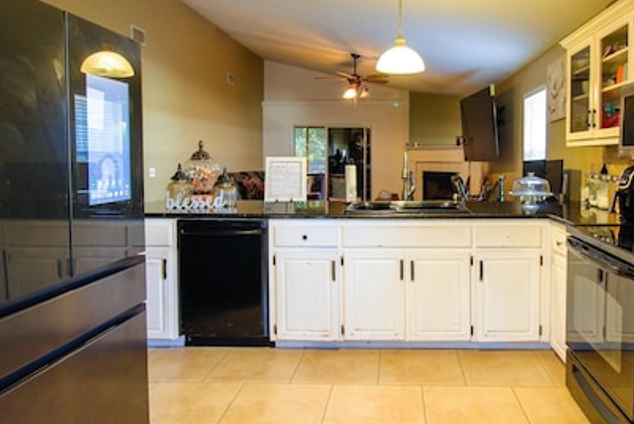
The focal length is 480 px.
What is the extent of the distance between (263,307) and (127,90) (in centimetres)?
164

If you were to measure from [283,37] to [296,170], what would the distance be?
3005 millimetres

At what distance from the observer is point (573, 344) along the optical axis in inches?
91.7

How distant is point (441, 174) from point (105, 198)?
21.8 feet

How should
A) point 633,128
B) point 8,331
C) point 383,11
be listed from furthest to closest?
1. point 383,11
2. point 633,128
3. point 8,331

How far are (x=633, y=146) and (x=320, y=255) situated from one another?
1856 millimetres

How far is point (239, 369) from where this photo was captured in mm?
2975

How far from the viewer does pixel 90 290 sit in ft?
6.07

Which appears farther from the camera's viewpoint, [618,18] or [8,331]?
[618,18]

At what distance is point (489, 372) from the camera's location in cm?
272

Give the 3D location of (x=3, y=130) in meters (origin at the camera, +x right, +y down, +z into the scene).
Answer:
(-0.83, -0.22, 1.43)

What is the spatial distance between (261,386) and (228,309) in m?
0.63

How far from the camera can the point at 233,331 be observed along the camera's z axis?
322cm

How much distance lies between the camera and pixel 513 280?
287 centimetres

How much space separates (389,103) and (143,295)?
707 cm

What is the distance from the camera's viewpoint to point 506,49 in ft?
14.2

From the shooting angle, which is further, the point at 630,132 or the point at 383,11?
the point at 383,11

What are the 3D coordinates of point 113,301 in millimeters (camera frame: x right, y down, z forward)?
(-753, 331, 1982)

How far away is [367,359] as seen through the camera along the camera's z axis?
2998mm

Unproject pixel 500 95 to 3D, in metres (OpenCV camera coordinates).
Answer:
(2.40, -1.52, 5.98)

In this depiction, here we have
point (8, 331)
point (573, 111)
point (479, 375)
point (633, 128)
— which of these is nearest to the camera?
point (8, 331)

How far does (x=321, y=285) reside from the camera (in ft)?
10.1

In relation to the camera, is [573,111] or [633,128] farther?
[573,111]
